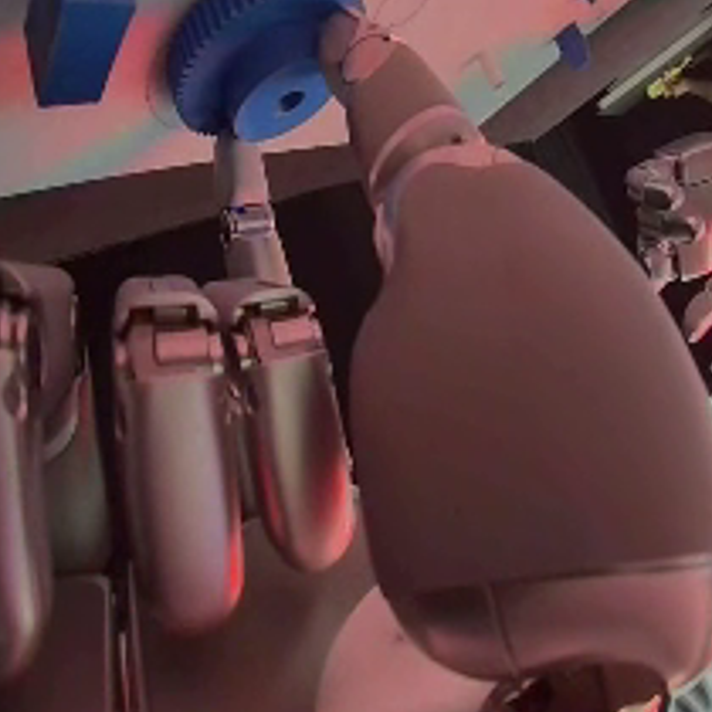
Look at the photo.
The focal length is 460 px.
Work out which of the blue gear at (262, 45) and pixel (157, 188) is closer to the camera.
the blue gear at (262, 45)
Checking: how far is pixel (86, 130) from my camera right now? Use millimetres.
114 millimetres
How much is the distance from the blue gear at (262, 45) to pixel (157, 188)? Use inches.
4.0 inches
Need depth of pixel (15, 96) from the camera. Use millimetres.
85 millimetres
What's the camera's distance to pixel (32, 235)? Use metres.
0.149 metres
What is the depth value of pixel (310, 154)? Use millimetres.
241 millimetres
